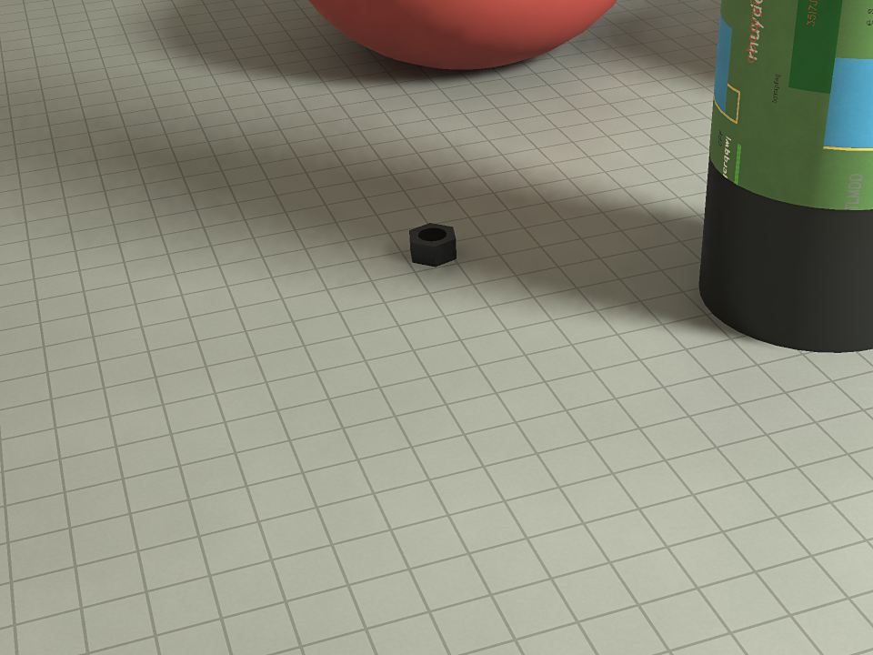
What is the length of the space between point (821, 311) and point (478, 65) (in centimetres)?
20.9

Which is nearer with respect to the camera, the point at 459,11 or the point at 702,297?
the point at 702,297

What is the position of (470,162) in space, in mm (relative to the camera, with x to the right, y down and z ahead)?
(11, -55, 425)

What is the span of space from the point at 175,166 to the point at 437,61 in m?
0.110

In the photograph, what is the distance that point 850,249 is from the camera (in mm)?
305

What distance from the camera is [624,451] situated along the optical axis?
0.290 metres

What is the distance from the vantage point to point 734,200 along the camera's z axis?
1.037 feet

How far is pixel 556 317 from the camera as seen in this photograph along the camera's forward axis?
34.0 cm

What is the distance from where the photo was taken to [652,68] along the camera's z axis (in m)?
0.491

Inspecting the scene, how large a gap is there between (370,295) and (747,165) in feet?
0.355

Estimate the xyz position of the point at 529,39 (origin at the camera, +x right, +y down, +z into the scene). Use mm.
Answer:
(34, -105, 465)

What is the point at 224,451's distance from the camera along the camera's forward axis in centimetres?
29.6

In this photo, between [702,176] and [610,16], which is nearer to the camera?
[702,176]

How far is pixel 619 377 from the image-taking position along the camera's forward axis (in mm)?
315

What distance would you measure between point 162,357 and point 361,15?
0.183 m

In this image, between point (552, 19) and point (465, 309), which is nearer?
point (465, 309)

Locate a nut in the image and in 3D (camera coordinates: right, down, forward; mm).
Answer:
(433, 245), at (-1, -23, 363)

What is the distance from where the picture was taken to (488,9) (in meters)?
0.447
